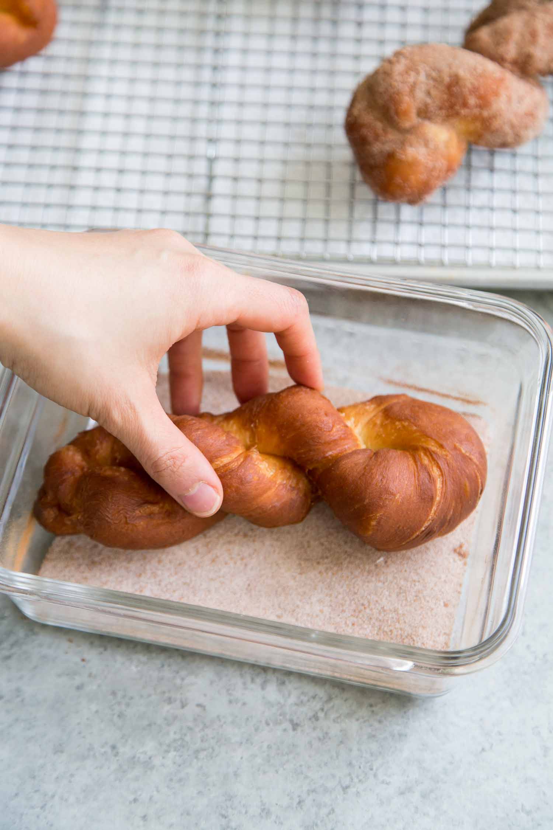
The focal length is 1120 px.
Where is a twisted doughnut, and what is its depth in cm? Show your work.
Position in the image: (284, 472)
Opposite edges: (41, 489), (482, 459)
Size in the image = sqrt((482 - 41)^2 + (489 - 459)^2) = 442 px
Real size ≈ 17.5 cm
Distance = focal length * real size / size in the image = 1120 * 17.5 / 442 = 44.3 cm
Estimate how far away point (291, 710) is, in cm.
46.9
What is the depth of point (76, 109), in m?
0.556
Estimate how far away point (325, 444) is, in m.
0.443
